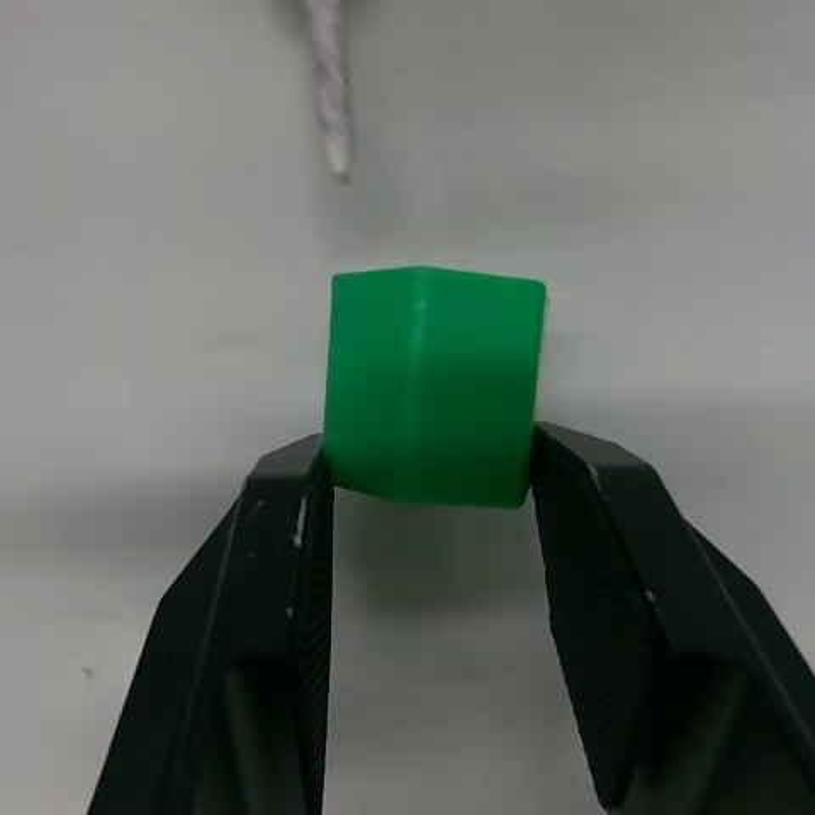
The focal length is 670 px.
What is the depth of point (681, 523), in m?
0.07
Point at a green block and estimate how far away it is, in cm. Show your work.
Position in the image: (432, 347)
Edge pixels: (420, 501), (441, 271)
Size in the image = sqrt((441 - 420)^2 + (501 - 271)^2) = 231 px
Physical size ≈ 2.9 cm
Distance from the camera = focal length * physical size / size in the image = 670 * 2.9 / 231 = 8.4 cm
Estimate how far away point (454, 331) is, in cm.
8.4
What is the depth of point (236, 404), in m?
0.10
